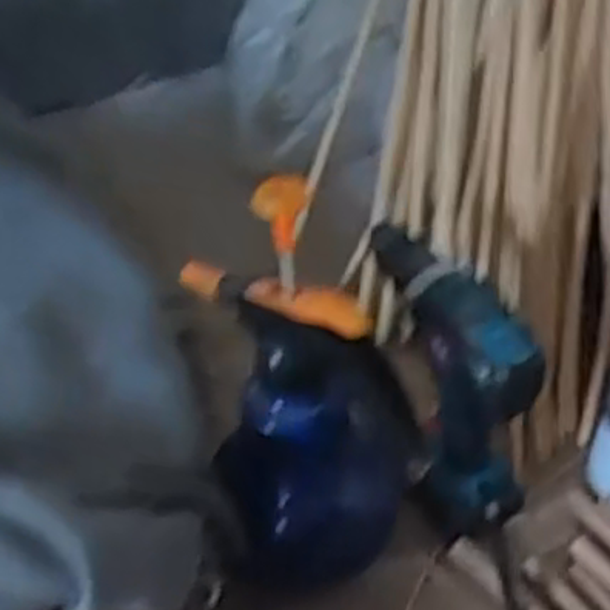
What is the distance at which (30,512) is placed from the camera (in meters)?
0.597

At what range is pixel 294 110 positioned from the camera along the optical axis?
1.102 m

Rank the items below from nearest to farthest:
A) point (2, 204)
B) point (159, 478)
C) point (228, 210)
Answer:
point (159, 478), point (2, 204), point (228, 210)

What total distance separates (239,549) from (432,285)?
22.3cm

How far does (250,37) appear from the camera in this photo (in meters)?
1.149

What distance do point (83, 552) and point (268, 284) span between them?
196mm

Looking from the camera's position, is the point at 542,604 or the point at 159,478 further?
the point at 542,604

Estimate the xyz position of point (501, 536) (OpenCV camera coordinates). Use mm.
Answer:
(157, 185, 819)

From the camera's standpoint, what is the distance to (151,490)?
2.156 feet

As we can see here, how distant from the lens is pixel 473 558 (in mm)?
789

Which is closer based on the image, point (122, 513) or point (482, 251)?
point (122, 513)

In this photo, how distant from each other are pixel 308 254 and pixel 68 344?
1.279 ft

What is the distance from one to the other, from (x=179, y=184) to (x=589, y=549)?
23.01 inches

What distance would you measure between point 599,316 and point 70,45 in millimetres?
615

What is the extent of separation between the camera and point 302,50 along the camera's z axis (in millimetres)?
1038

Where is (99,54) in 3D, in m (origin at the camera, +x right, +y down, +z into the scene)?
(-0.220, -0.267, 1.153)

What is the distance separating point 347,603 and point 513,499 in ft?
0.511

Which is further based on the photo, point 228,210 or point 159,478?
point 228,210

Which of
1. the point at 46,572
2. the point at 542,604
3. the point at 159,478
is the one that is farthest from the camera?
the point at 542,604

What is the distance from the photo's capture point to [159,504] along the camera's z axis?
2.109ft

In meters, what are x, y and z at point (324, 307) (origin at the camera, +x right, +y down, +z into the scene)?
(0.012, 0.002, 0.642)

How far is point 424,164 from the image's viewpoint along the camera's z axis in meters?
0.909

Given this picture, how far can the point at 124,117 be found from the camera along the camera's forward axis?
1.183 m
